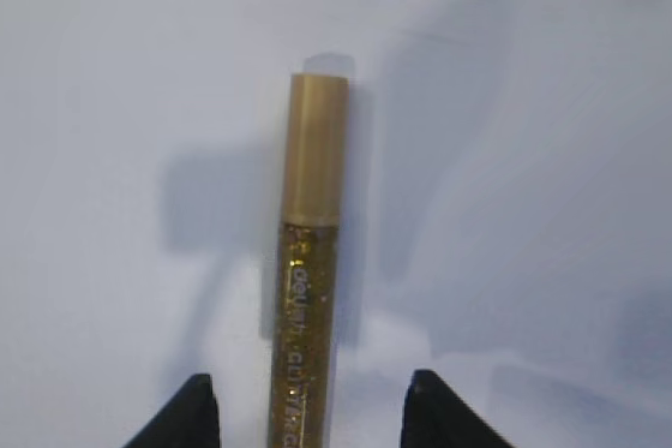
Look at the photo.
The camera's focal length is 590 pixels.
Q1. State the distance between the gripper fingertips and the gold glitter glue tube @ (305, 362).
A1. 1.6 cm

